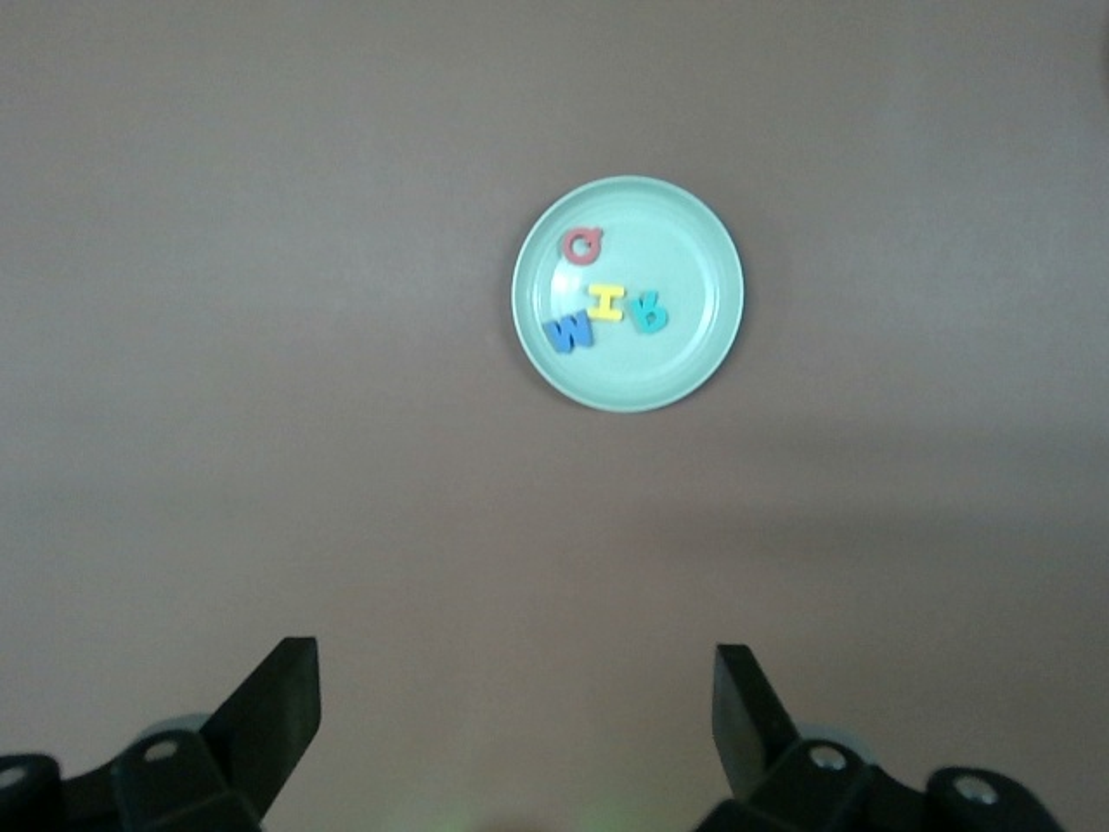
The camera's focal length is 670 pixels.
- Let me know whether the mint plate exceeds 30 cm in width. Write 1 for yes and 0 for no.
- 0
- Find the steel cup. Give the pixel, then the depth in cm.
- Not in frame
